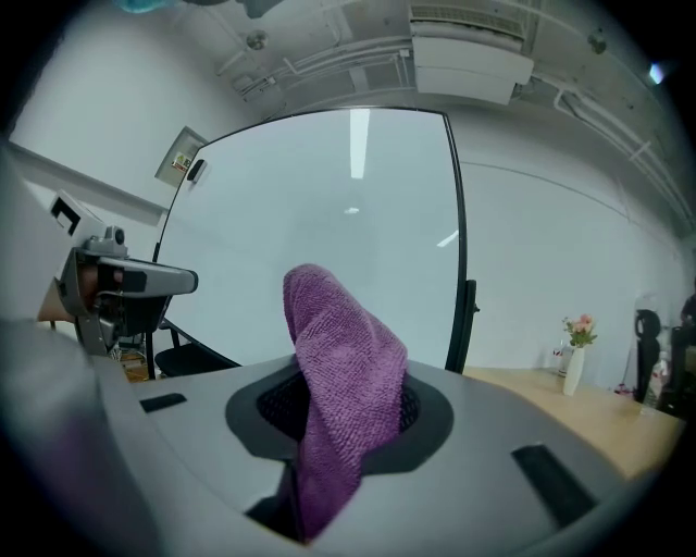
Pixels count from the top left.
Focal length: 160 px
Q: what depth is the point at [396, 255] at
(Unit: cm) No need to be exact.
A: 34 cm from the camera.
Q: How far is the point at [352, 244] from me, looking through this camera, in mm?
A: 359 mm, roughly.
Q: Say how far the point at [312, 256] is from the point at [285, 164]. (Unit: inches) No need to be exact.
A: Close to 12 in.
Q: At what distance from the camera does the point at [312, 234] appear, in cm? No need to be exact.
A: It's 38 cm away.
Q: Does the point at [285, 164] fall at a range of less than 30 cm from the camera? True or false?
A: false
